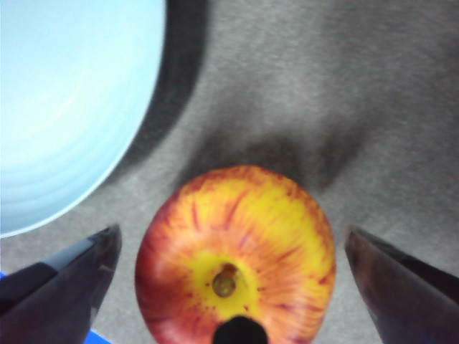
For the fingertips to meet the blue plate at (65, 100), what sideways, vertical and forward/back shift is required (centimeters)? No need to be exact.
left: 8 cm, up: 5 cm and forward: 4 cm

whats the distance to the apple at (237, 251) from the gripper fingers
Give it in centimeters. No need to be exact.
4 cm

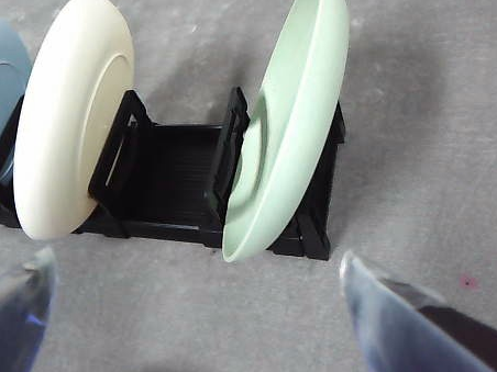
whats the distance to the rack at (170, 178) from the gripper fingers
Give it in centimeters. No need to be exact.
33 cm

